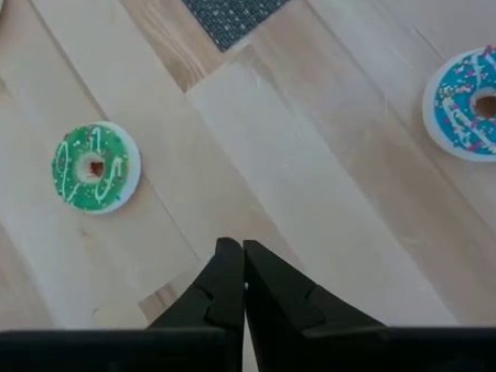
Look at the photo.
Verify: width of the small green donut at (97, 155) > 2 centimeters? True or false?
True

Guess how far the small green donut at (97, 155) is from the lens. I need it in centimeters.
19

